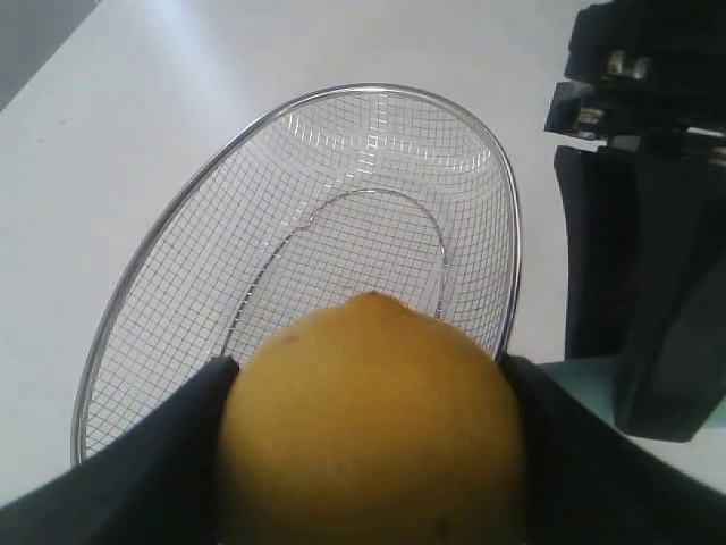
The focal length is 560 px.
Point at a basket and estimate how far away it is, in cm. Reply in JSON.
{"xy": [374, 87], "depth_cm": 36.5}
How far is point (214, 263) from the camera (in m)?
0.365
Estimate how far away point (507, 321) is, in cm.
27.3
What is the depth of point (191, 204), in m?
0.355
